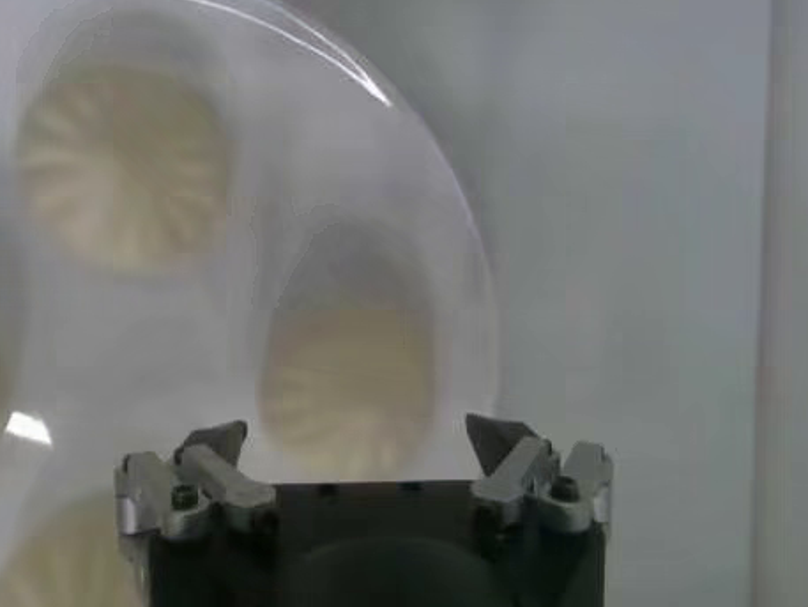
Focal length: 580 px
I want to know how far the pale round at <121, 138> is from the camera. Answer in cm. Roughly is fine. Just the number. 25
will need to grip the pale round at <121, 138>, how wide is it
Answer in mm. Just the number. 84
